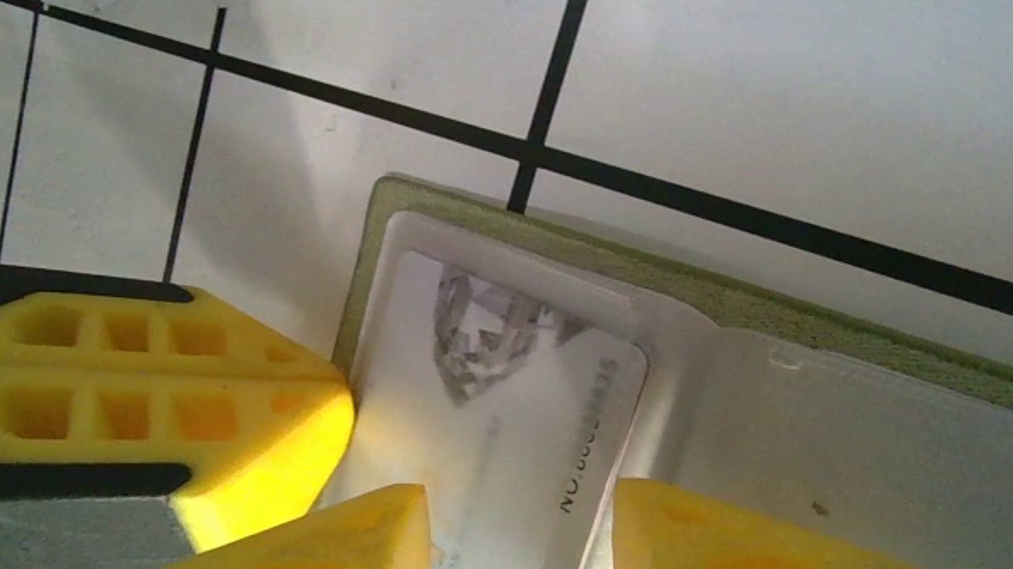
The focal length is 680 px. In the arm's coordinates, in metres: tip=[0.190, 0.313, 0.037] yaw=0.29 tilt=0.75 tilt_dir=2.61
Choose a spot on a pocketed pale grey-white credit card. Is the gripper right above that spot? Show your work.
Pocketed pale grey-white credit card: at (504, 398)
Going straight down, the gripper lands at: (571, 491)
Error right in the image ~ -0.012 m
Error up in the image ~ 0.014 m
Image right, in the arm's axes = (cos(yaw), sin(yaw)) = (cos(0.29), sin(0.29)) = (0.958, 0.286)
Image up, in the arm's axes = (-sin(yaw), cos(yaw)) = (-0.286, 0.958)
Move = error right * image right + error up * image up = -0.012 * (0.958, 0.286) + 0.014 * (-0.286, 0.958) = (-0.015, 0.010) m
Goal = tip + move = (0.190, 0.313) + (-0.015, 0.010) = (0.175, 0.323) m
Length of the move = sqrt((-0.015)**2 + 0.010**2) = 0.018 m
Lined up (within 0.02 m)? 0.018 < 0.02, so yes
